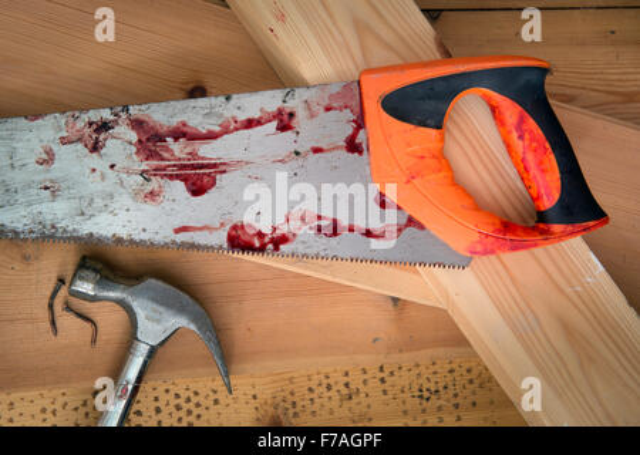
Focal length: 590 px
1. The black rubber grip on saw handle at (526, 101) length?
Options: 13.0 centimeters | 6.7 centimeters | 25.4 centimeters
13.0 centimeters
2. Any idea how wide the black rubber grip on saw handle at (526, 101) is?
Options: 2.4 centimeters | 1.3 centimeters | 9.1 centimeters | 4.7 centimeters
4.7 centimeters
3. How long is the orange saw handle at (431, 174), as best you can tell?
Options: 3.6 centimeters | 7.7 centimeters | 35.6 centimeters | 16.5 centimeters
16.5 centimeters
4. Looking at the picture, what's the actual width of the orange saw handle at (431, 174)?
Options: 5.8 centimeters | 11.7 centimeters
11.7 centimeters
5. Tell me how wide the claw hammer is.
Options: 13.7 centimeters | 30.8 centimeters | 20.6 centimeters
13.7 centimeters
